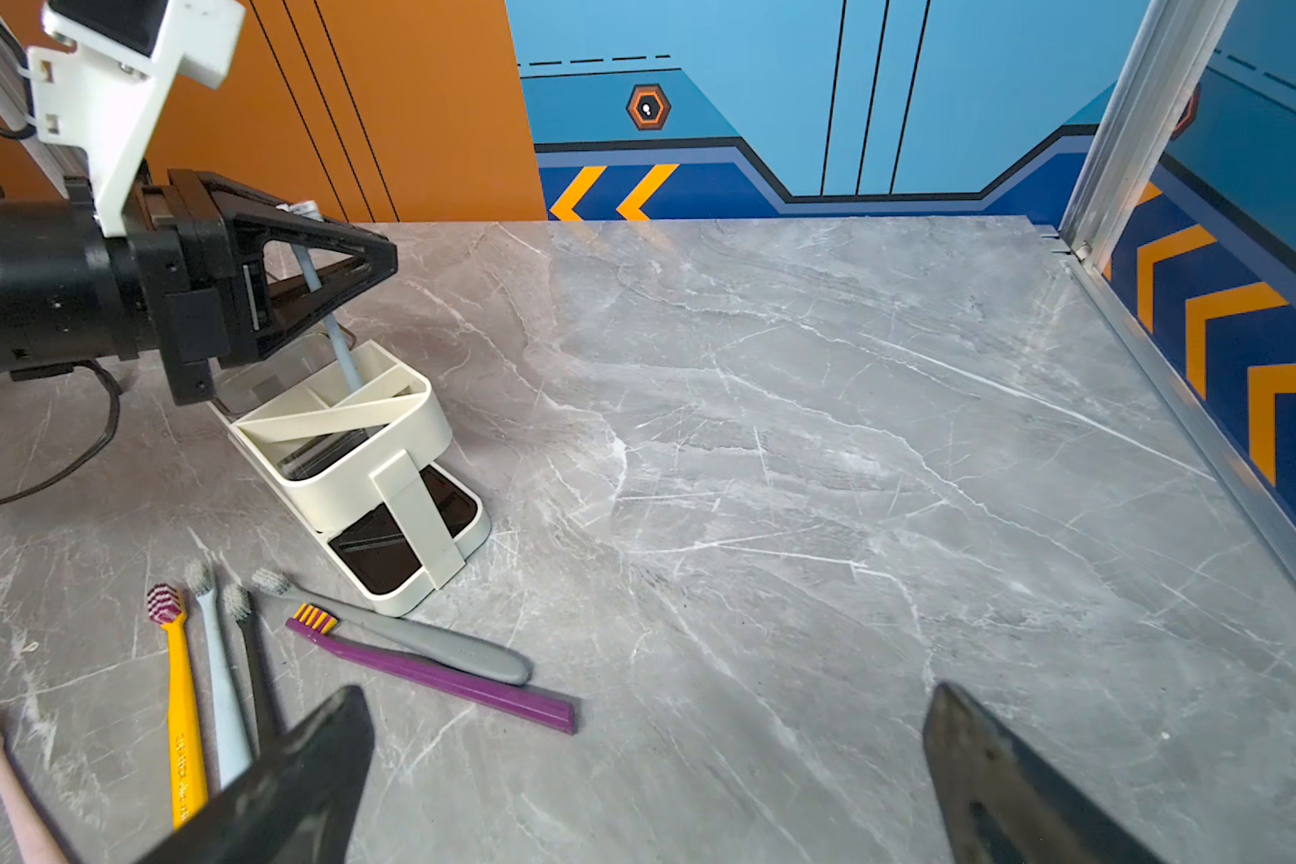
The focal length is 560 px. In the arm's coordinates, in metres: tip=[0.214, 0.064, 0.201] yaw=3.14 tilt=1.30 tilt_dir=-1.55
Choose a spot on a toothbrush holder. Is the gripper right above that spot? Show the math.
Toothbrush holder: pixel (385, 471)
Spot straight below the gripper: below the image
Error right in the image ≈ -0.140 m
Error up in the image ≈ 0.143 m
Image right, in the arm's axes = (cos(yaw), sin(yaw)) = (cos(3.14), sin(3.14)) = (-1.000, 0.002)
Image up, in the arm's axes = (-sin(yaw), cos(yaw)) = (-0.002, -1.000)
Move = error right · image right + error up · image up = -0.140 · (-1.000, 0.002) + 0.143 · (-0.002, -1.000) = (0.140, -0.143) m
Target = tip + move = (0.214, 0.064) + (0.140, -0.143) = (0.354, -0.079) m
Length of the move = √(0.140² + (-0.143)²) = 0.200 m
Lined up (within 0.02 m)? 0.200 ≥ 0.02, so no
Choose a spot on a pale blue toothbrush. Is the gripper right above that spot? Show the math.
Pale blue toothbrush: pixel (347, 359)
Spot straight below the gripper: below the image
Error right in the image ≈ -0.174 m
Error up in the image ≈ 0.203 m
Image right, in the arm's axes = (cos(yaw), sin(yaw)) = (cos(3.14), sin(3.14)) = (-1.000, 0.002)
Image up, in the arm's axes = (-sin(yaw), cos(yaw)) = (-0.002, -1.000)
Move = error right · image right + error up · image up = -0.174 · (-1.000, 0.002) + 0.203 · (-0.002, -1.000) = (0.174, -0.203) m
Target = tip + move = (0.214, 0.064) + (0.174, -0.203) = (0.388, -0.139) m
Length of the move = √(0.174² + (-0.203)²) = 0.267 m
Lined up (within 0.02 m)? 0.267 ≥ 0.02, so no
